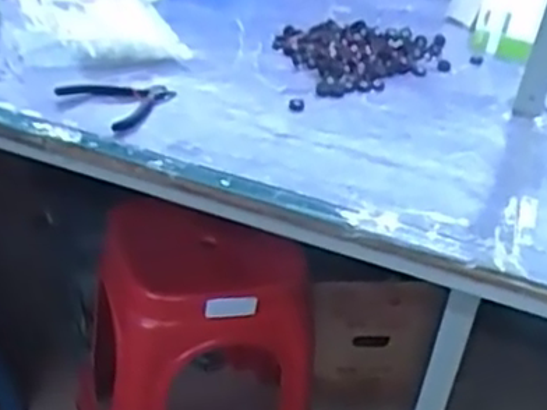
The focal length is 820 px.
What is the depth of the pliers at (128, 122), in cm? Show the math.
Opposite edges: (54, 93), (175, 95)
Actual size parallel to the image plane ≈ 15.7 cm
Apparent size = sqrt((175 - 54)^2 + (95 - 93)^2) = 121 px
Depth = focal length * actual size / apparent size = 820 * 15.7 / 121 = 106.4 cm
